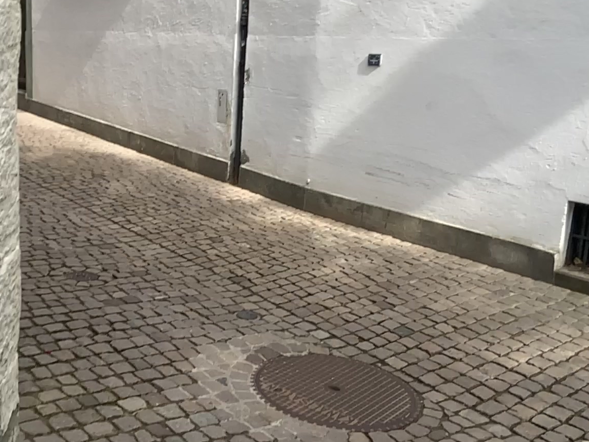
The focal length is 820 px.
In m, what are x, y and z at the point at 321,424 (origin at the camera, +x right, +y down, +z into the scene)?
(0.10, 0.78, 3.19)

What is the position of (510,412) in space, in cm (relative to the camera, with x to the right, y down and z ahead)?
(88, 78, 347)

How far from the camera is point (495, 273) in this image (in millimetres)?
5032

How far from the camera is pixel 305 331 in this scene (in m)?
4.06

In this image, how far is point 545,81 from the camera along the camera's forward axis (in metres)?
4.96

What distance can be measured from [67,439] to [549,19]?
3638mm

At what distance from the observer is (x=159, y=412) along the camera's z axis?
3052mm

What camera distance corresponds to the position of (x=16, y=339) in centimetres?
207

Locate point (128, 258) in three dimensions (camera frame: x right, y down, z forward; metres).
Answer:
(-0.98, 0.22, 4.76)

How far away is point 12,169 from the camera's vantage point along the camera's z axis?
6.55 feet

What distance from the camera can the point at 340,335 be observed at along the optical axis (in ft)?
13.3

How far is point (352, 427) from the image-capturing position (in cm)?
320

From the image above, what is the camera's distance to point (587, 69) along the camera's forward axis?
15.7 ft
